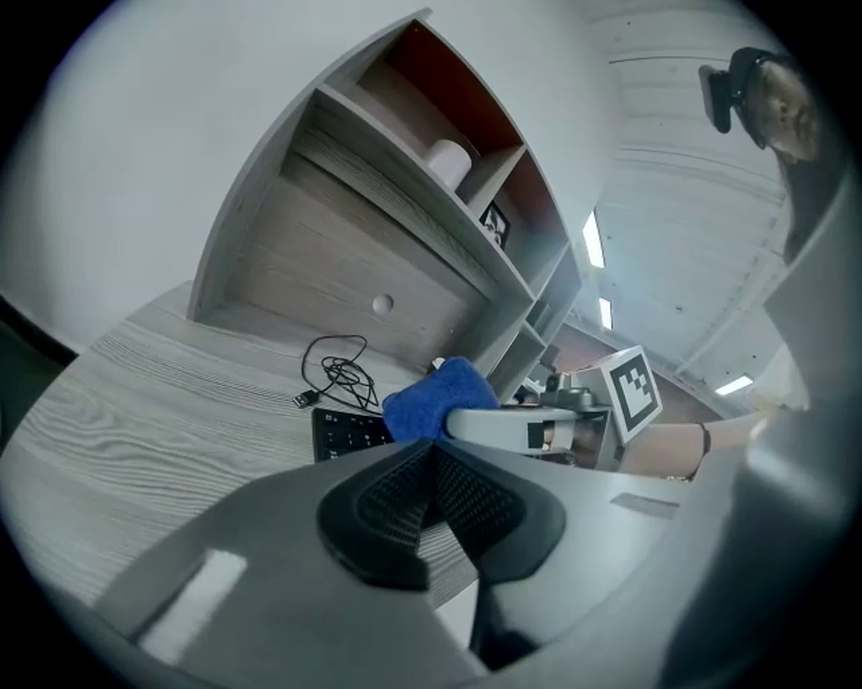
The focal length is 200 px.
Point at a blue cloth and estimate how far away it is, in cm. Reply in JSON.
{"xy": [414, 412], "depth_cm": 16.3}
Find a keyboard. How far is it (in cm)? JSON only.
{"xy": [342, 433], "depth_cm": 17.3}
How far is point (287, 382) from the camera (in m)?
0.22
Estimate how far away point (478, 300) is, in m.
0.61
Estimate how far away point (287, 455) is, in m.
0.14
